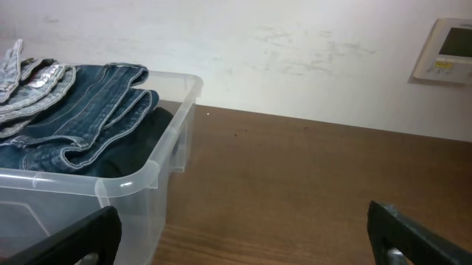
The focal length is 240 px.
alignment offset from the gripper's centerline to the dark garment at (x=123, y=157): 11.7 centimeters to the left, 5.8 centimeters down.
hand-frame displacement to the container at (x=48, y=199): 14.3 centimeters to the left, 5.2 centimeters down, 7.1 centimeters forward.
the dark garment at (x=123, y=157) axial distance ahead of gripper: 14.4 centimeters.
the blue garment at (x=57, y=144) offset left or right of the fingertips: 16.1 centimeters to the left.
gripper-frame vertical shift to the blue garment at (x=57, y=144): 3.0 centimeters down.
